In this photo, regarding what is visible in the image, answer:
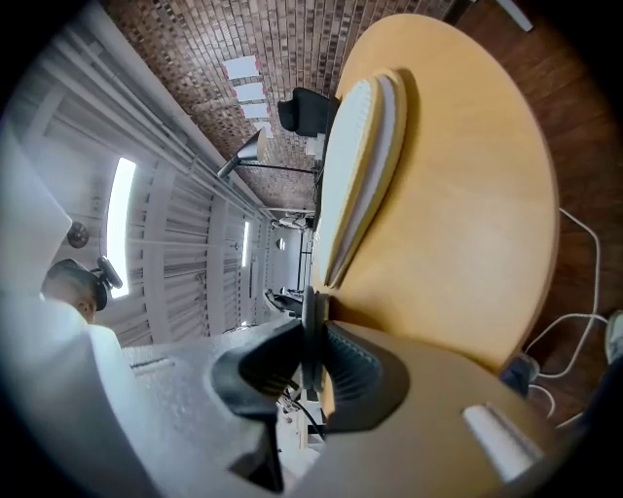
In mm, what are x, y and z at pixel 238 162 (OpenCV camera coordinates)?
(-350, -399, 582)

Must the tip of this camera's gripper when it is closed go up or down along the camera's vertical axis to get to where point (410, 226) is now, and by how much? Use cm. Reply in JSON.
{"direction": "up", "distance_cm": 6.6}

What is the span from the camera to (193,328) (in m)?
2.354

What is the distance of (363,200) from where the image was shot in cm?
9.8

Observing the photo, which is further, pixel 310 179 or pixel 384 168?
pixel 310 179

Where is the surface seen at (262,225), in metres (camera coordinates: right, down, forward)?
(-1.849, -0.848, 5.121)

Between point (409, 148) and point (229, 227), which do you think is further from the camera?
point (229, 227)

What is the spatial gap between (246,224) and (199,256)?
148.1cm

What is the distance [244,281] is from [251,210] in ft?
7.953

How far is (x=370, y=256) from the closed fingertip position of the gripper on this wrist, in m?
0.075

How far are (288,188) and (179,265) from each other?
2915 mm

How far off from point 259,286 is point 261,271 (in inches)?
21.43

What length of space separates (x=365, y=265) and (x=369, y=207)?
55 millimetres

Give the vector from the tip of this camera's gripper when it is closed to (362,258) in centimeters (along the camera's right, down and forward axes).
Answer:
(5.4, -4.4, 2.9)

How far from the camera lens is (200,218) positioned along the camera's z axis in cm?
258.3

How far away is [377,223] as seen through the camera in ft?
0.359

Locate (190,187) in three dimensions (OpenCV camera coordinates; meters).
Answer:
(-2.287, -1.142, 2.136)

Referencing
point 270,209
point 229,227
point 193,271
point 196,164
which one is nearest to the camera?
point 196,164

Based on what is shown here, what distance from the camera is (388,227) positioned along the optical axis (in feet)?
0.315

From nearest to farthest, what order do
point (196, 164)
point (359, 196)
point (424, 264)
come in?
point (424, 264) → point (359, 196) → point (196, 164)

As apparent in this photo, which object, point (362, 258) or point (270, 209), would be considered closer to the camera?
point (362, 258)

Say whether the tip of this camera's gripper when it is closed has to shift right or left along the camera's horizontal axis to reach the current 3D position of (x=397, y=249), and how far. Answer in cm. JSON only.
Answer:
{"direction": "right", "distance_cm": 6.1}

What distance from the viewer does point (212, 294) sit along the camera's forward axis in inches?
113.26

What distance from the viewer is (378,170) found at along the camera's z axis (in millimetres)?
80

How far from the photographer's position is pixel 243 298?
4697 mm

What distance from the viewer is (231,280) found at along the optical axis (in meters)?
4.049

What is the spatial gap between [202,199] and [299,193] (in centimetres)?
232.9
